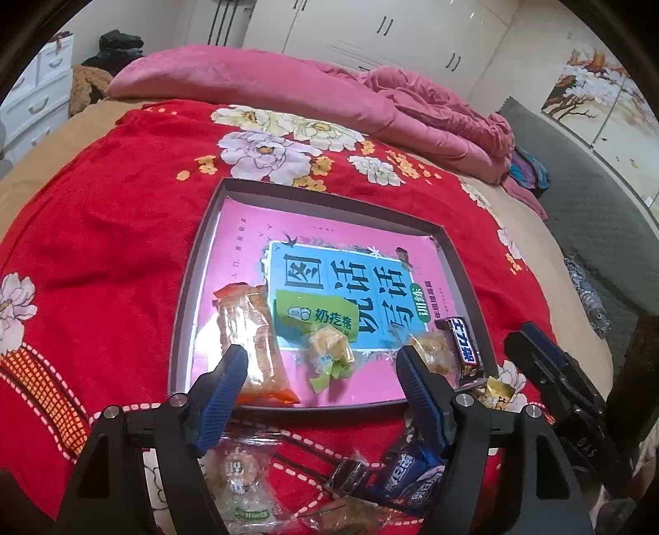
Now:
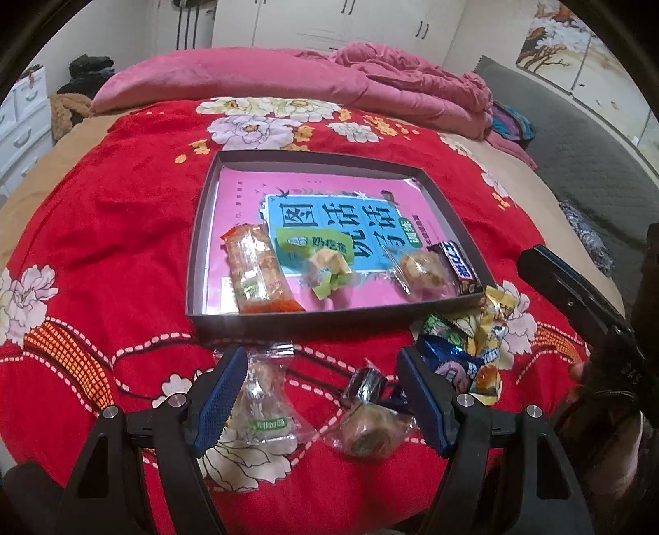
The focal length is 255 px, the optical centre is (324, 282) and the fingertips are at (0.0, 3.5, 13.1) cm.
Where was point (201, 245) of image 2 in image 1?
[191, 298]
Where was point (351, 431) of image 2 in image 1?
[330, 523]
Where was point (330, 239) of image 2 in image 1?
[335, 313]
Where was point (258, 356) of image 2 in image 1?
[244, 442]
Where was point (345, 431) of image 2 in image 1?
[325, 519]
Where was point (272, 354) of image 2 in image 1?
[258, 441]
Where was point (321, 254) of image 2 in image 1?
[324, 335]
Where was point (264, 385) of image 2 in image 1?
[249, 477]
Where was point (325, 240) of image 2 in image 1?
[330, 314]
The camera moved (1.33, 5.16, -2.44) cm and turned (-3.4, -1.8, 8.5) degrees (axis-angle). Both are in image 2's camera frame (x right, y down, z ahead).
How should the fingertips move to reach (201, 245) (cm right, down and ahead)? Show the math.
Same point in image 1: (191, 298)
Lens distortion: too large to triangulate
Estimated depth ≈ 20.9 cm
Right of the camera ≈ -11.1 cm
Down from the camera ≈ -3.3 cm
From the fingertips = (right, down, depth) − fingertips = (-11.1, -3.3, 20.9) − (0.0, 3.5, 13.1) = (-11.1, -6.8, 7.8) cm
Is that point where the fingertips would close? no
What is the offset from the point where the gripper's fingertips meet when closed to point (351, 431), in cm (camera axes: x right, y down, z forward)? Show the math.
Same point in image 1: (330, 523)
Lens distortion: too large to triangulate
Estimated depth ≈ 14.1 cm
Right of the camera ≈ 1.7 cm
Down from the camera ≈ 9.5 cm
From the fingertips = (right, down, depth) − fingertips = (1.7, 9.5, 14.1) − (0.0, 3.5, 13.1) = (1.7, 6.0, 1.0) cm
Is that point where the fingertips would close? no
